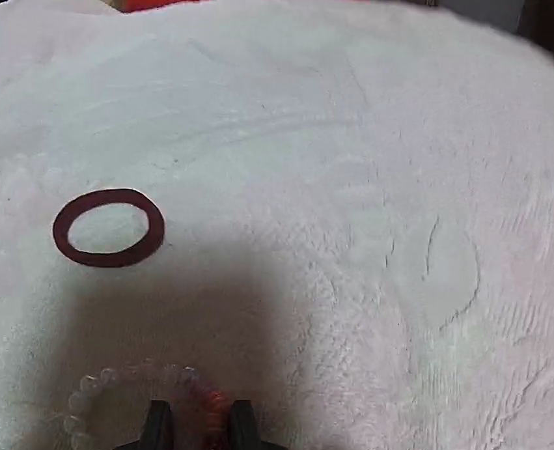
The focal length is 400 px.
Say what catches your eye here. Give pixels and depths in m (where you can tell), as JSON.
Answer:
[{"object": "clear bracelet", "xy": [124, 390]}, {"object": "cloth", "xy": [384, 240], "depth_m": 0.172}, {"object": "dark ring", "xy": [109, 228]}]

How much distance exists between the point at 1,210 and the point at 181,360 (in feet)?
0.501

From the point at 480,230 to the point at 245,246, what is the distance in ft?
0.380

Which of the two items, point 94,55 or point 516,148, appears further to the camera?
point 94,55

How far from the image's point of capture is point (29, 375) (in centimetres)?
12.6

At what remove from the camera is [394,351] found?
13.7 cm

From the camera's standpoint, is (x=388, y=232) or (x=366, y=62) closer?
(x=388, y=232)

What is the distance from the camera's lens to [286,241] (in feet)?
0.556

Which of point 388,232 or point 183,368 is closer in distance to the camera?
point 183,368

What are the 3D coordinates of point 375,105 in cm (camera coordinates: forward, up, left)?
(25.1, 7.9, -6.6)

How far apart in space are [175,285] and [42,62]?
40.0 cm

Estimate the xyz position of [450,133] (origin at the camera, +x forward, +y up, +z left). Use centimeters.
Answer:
(23.5, 6.1, -11.1)

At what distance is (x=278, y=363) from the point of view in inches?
5.23

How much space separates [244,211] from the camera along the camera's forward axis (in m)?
0.180

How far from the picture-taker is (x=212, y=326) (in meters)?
0.142

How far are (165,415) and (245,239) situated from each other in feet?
0.286

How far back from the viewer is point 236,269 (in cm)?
15.9

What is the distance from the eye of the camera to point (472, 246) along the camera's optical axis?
0.173 metres
